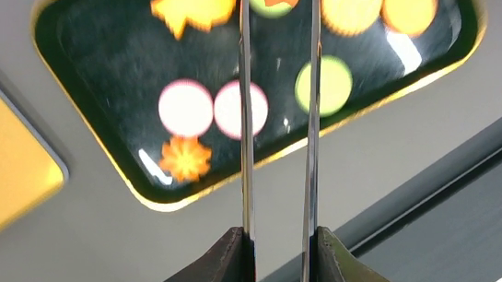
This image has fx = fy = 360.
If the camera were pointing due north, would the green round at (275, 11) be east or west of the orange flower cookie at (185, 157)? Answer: east
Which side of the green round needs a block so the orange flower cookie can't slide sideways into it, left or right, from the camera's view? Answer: left
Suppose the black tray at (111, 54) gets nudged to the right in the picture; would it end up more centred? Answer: yes
